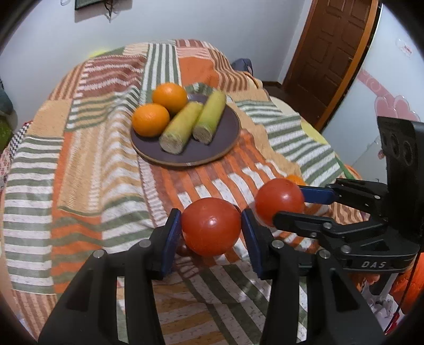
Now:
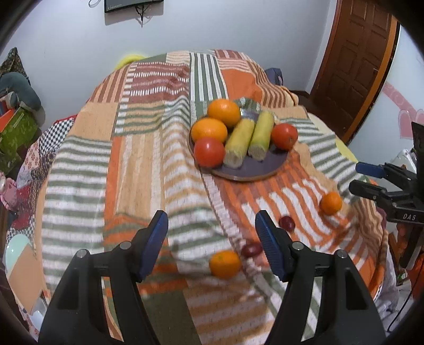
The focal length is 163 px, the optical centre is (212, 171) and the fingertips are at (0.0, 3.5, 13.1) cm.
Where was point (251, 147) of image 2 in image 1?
[195, 130]
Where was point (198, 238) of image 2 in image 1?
[130, 231]
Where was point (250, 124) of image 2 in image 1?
[197, 107]
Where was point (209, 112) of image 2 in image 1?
[153, 98]
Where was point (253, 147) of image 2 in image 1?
[197, 129]
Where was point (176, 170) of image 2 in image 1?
[111, 160]
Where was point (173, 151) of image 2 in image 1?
[111, 141]
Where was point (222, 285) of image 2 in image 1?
[155, 286]
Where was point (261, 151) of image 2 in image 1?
[207, 134]
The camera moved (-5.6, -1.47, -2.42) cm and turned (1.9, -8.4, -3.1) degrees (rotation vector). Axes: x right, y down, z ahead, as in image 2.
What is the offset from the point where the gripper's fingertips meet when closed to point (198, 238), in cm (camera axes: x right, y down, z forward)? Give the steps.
Same point in image 1: (130, 231)
Lens distortion: too large to triangulate
Depth ≈ 19.5 cm
Right of the camera ≈ -1.9 cm
Down from the camera ≈ 8.5 cm
Offset = (right, down, depth) − fingertips = (-1.9, 8.5, 19.5) − (0.0, 3.5, 13.1) = (-1.9, 5.0, 6.4) cm
Between the fingers? no
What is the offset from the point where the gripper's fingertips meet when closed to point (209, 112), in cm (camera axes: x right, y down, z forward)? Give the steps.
Same point in image 1: (153, 98)
Lens distortion: too large to triangulate
Depth ≈ 29.9 cm
Right of the camera ≈ -0.7 cm
Down from the camera ≈ -11.2 cm
Offset = (right, down, depth) − fingertips = (-0.7, -11.2, 29.9) − (0.0, 3.5, 13.1) = (-0.7, -14.7, 16.8) cm
Between the fingers? no
